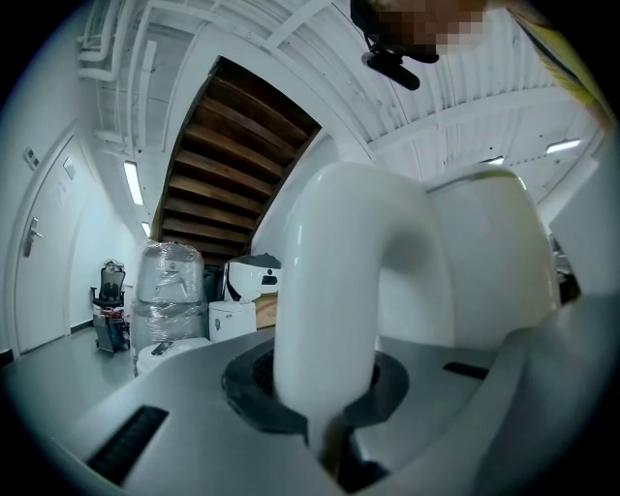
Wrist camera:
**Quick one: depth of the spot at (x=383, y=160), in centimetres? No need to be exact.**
~203 centimetres

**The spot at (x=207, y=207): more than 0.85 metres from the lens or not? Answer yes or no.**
yes

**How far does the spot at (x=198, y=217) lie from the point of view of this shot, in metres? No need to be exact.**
~1.58 metres

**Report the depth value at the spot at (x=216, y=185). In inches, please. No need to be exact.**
~59 inches

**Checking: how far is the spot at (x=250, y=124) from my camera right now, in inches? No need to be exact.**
~46 inches

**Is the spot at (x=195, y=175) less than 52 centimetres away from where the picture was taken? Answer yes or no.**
no

